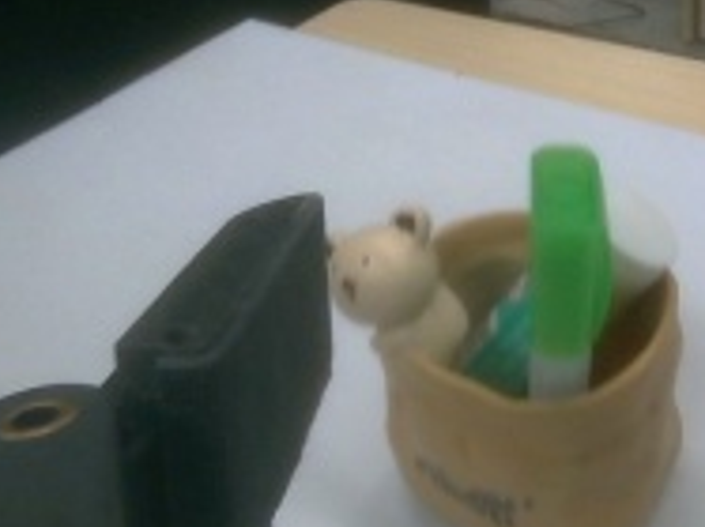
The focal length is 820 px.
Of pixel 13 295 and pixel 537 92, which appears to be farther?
pixel 537 92

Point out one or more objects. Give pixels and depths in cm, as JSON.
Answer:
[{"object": "green marker", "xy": [567, 257], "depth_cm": 14.9}, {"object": "tan pouch-shaped holder", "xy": [541, 446], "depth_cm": 18.7}]

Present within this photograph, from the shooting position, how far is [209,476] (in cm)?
7.3

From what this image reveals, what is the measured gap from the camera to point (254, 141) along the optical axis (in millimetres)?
452

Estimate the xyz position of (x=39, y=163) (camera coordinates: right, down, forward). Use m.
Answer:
(-0.170, -0.057, 0.486)

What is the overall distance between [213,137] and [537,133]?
0.18 m

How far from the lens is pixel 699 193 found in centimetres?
33.1

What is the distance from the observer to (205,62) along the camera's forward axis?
0.54 metres

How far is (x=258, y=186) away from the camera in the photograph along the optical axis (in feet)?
1.37

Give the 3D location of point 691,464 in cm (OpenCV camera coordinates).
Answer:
(10.3, 6.1, 24.0)

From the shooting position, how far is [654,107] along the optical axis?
1.372ft

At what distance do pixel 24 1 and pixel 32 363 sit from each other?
65.1cm

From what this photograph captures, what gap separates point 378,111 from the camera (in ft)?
1.46

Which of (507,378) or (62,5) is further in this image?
(62,5)

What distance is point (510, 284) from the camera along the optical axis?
0.24 m

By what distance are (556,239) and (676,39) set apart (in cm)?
175.5

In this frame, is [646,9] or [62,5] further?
[646,9]

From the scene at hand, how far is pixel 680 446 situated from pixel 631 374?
0.233ft
